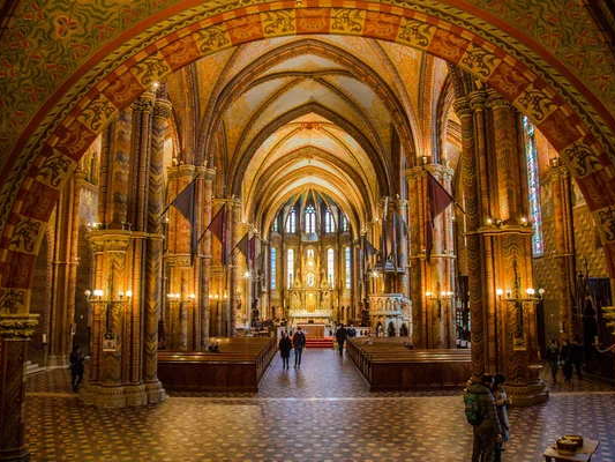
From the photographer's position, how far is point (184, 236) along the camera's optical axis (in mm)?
18807

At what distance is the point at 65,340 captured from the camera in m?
20.0

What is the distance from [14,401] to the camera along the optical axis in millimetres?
6360

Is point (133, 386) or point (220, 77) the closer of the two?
point (133, 386)

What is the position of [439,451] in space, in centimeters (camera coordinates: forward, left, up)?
(807, -201, -336)

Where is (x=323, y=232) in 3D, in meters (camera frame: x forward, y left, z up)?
(54.81, -1.68, -0.18)

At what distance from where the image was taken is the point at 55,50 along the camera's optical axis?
259 inches

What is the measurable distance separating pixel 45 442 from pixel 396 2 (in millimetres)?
8813

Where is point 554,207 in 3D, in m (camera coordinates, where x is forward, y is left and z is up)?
(20.13, -9.38, 0.90)

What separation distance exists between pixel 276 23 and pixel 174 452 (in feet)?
22.2

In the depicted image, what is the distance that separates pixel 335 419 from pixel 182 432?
3.01m

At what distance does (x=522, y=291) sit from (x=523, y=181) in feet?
8.31

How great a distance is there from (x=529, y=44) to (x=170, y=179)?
15202mm

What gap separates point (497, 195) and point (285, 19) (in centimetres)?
659

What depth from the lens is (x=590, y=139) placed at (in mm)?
6885

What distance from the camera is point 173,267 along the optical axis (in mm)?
18709

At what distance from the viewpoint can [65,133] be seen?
6911 mm

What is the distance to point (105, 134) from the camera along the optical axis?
13.3 meters

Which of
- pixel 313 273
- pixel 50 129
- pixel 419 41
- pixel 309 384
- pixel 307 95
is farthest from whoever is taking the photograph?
pixel 313 273

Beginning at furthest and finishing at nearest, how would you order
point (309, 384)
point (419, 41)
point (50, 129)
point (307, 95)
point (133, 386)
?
point (307, 95) > point (309, 384) > point (133, 386) > point (419, 41) > point (50, 129)

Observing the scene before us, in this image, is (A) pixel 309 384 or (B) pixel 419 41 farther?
(A) pixel 309 384

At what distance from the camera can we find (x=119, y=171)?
12.5 m

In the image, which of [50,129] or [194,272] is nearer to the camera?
[50,129]
